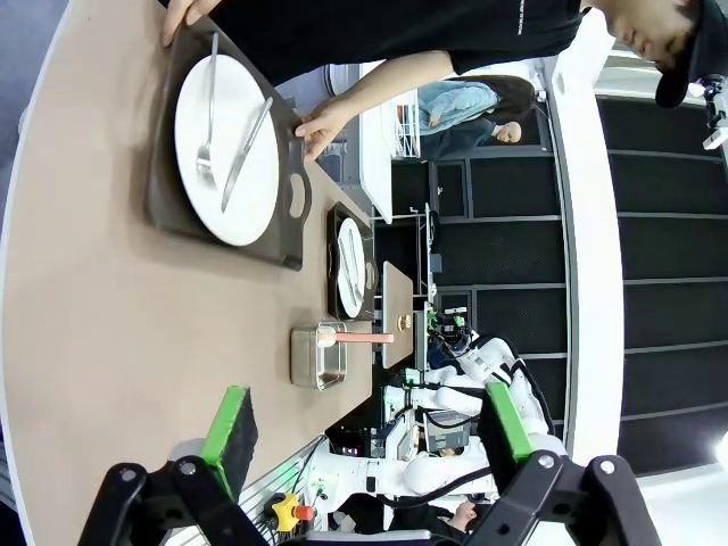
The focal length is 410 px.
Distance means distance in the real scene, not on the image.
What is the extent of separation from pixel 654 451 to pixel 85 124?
4.783m

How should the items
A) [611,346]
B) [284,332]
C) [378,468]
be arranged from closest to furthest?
1. [284,332]
2. [378,468]
3. [611,346]

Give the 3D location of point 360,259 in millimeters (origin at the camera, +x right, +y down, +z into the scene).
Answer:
(-8, -55, 1145)

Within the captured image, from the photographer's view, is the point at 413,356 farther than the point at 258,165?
Yes

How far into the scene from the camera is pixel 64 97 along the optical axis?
25.7cm

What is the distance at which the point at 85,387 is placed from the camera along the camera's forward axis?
285mm

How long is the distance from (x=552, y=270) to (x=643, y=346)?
1.252 metres

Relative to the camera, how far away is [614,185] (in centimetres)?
366.6

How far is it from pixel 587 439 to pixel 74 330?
426.1 cm

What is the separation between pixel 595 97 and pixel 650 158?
917 millimetres

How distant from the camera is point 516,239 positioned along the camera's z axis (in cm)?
403.0

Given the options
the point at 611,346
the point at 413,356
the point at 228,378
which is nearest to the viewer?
the point at 228,378

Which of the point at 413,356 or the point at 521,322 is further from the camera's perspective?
the point at 521,322

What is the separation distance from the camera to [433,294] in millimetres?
3926

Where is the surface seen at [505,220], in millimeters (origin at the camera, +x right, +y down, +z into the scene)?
(1480, -619, 4079)

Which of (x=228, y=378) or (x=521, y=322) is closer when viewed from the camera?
(x=228, y=378)

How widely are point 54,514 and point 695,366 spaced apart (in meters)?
4.827

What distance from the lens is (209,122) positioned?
45.9 cm

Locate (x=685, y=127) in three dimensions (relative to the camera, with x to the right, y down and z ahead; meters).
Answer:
(3.717, -1.750, 3.479)

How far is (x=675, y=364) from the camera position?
330.1 cm

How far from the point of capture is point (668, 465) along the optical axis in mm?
3164

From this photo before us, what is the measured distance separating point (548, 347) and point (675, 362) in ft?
4.684

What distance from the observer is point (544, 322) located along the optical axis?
152.51 inches
